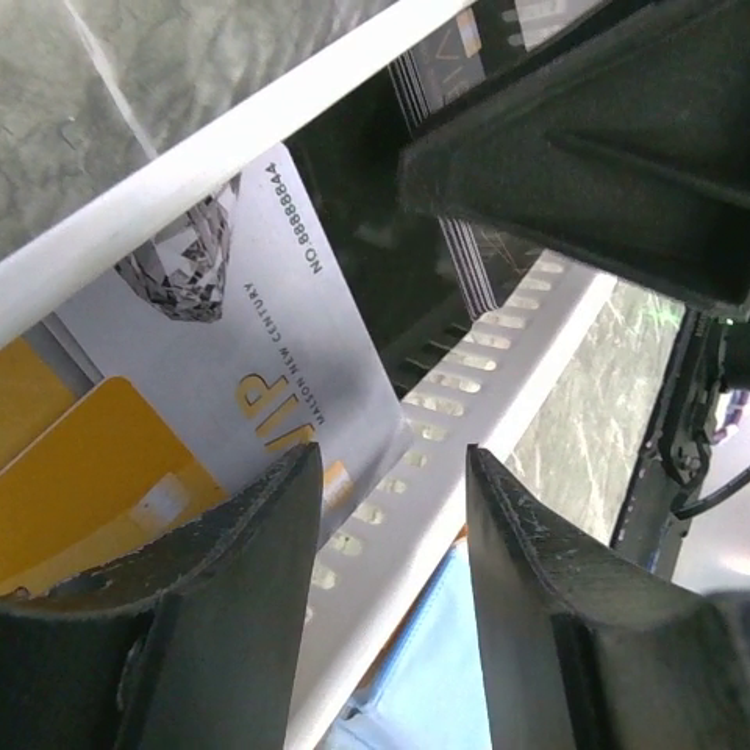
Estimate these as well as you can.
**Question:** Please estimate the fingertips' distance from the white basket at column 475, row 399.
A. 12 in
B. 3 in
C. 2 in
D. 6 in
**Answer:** C

